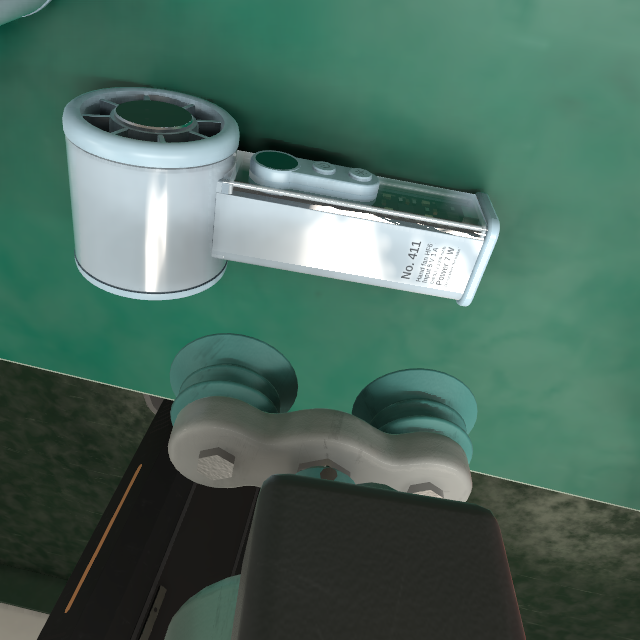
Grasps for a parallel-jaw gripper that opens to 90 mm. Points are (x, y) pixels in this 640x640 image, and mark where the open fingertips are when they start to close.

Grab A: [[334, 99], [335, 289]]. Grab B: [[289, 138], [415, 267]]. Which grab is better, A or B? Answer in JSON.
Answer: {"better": "A", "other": "too_narrow"}

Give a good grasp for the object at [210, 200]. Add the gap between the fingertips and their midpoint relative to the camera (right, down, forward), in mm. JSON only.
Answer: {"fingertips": [[209, 85], [230, 295]], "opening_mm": 87, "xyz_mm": [-38, -46, 229]}

